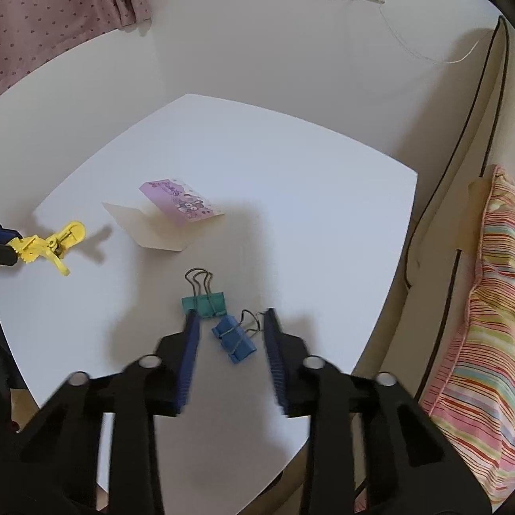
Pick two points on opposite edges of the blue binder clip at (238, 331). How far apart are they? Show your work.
Physical span ~ 2.6 cm
Opposite edges: (227, 315), (253, 352)
Span in the image = sqrt((253 - 227)**2 + (352 - 315)**2) = 45 px
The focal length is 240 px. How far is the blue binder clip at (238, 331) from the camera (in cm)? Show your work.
Depth = focal length * physical span / span in the image = 240 * 2.6 / 45 = 13.9 cm
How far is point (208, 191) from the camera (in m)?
0.201
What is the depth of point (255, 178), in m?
0.204
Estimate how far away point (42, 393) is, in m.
0.123
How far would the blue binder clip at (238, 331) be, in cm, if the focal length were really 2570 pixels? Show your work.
Depth = focal length * physical span / span in the image = 2570 * 2.6 / 45 = 148.5 cm
